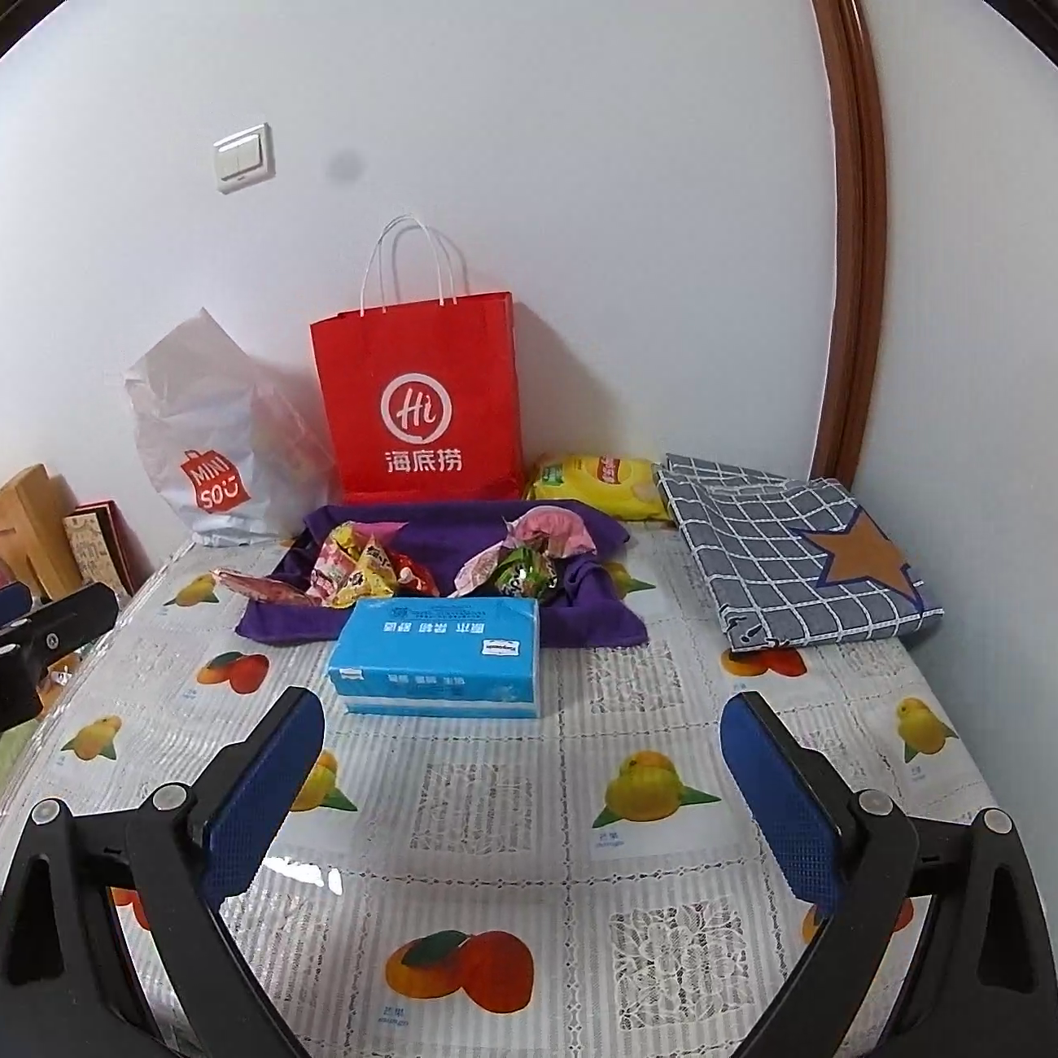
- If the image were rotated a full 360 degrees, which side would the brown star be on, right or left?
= right
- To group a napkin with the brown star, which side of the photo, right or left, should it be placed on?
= right
